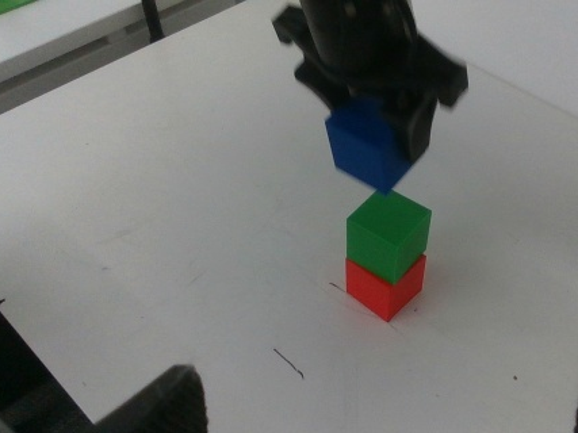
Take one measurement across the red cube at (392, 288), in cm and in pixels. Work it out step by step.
Actual span ≈ 6.6 cm
Opposite edges: (348, 291), (421, 287)
Span in pixels = √((421 - 348)² + (291 - 287)²) = 73 px
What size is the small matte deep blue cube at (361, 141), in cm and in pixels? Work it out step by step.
Actual span ≈ 6.6 cm
Opposite edges: (342, 104), (387, 192)
Span in pixels = √((387 - 342)² + (192 - 104)²) = 99 px
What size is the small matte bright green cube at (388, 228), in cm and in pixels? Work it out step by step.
Actual span ≈ 6.8 cm
Opposite edges: (368, 270), (404, 197)
Span in pixels = √((404 - 368)² + (270 - 197)²) = 81 px
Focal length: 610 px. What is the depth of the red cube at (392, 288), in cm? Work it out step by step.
Distance = focal length × actual span / span in pixels = 610 × 6.6 / 73 = 55.2 cm
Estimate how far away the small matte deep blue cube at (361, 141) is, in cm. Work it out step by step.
Distance = focal length × actual span / span in pixels = 610 × 6.6 / 99 = 40.7 cm
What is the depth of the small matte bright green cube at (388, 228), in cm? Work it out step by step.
Distance = focal length × actual span / span in pixels = 610 × 6.8 / 81 = 51.2 cm
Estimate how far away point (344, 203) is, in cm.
63.8
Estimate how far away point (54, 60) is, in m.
0.83
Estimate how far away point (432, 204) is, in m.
0.64
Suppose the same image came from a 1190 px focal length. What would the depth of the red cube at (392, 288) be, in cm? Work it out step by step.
Distance = focal length × actual span / span in pixels = 1190 × 6.6 / 73 = 107.6 cm
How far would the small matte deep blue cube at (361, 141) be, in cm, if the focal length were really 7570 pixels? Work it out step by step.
Distance = focal length × actual span / span in pixels = 7570 × 6.6 / 99 = 504.7 cm
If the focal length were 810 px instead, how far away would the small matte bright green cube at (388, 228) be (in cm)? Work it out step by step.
Distance = focal length × actual span / span in pixels = 810 × 6.8 / 81 = 68.0 cm
